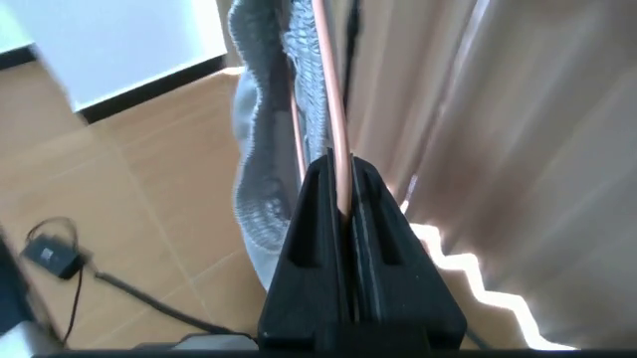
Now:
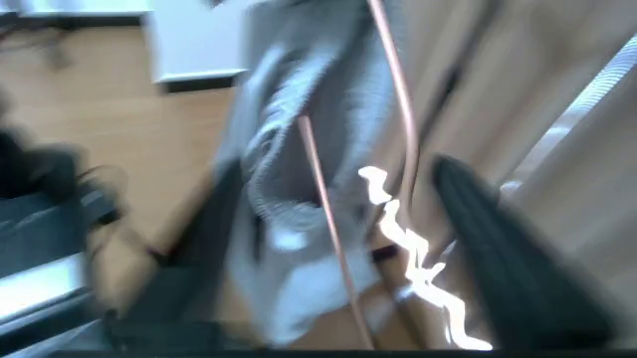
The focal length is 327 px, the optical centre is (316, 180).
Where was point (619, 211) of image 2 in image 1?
[538, 106]
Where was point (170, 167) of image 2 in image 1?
[122, 194]
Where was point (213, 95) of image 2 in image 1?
[142, 108]
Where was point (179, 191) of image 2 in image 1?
[139, 214]
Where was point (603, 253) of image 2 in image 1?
[537, 148]
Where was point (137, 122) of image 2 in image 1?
[72, 159]
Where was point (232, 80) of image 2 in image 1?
[157, 86]
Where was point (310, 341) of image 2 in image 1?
hidden
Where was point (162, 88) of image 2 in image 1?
[84, 116]
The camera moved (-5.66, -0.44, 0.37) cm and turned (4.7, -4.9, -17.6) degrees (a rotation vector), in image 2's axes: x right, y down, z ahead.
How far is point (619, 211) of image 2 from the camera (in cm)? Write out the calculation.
Match in image 1: (538, 106)
Lens distortion: small
Corrected for the turn = (538, 106) rotated by (-4.7, 4.9, 17.6) degrees = (588, 208)
Parallax in x = 588 - 619 = -31 px
Pixels from centre = 588 - 316 = 272 px
Depth = (focal length * move right - pixels from centre * move ahead) / parallax = (327 * (-5.66) - 272 * 0.37) / (-31) = (-1850.82 - 100.64) / (-31) = -1951.46 / (-31) = 63.0 cm
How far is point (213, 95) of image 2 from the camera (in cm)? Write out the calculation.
Match in image 1: (142, 108)
Lens distortion: small
Corrected for the turn = (142, 108) rotated by (-4.7, 4.9, 17.6) degrees = (203, 95)
Parallax in x = 203 - 213 = -10 px
Pixels from centre = 203 - 316 = -113 px
Depth = (focal length * move right - pixels from centre * move ahead) / parallax = (327 * (-5.66) - (-113) * 0.37) / (-10) = (-1850.82 - (-41.81)) / (-10) = -1809.01 / (-10) = 180.9 cm
